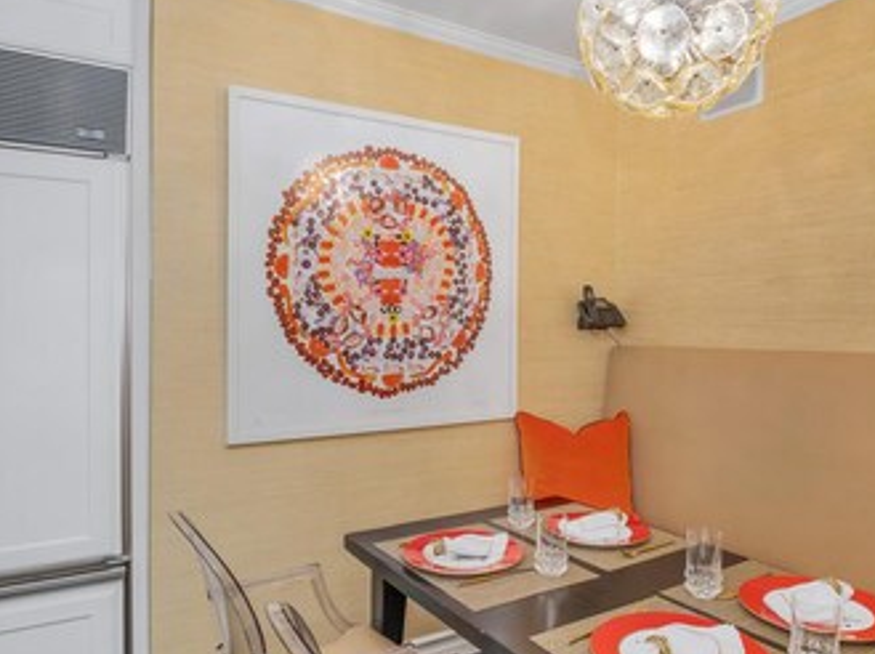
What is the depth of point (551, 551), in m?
1.688
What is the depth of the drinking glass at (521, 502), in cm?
203.5
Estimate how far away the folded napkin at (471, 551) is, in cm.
176.9
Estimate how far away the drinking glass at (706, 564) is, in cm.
153.9
